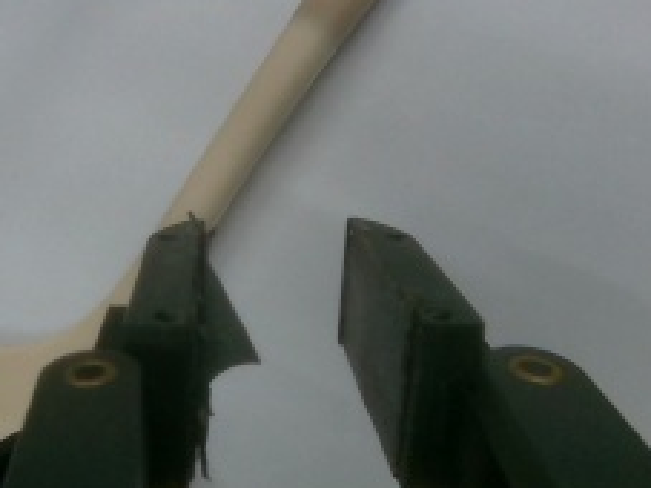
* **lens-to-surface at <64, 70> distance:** 0.200 m
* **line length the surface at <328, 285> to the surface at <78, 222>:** 0.077 m
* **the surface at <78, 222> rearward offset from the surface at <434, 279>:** 0.092 m
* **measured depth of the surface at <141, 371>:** 0.071 m
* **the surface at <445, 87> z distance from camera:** 0.187 m
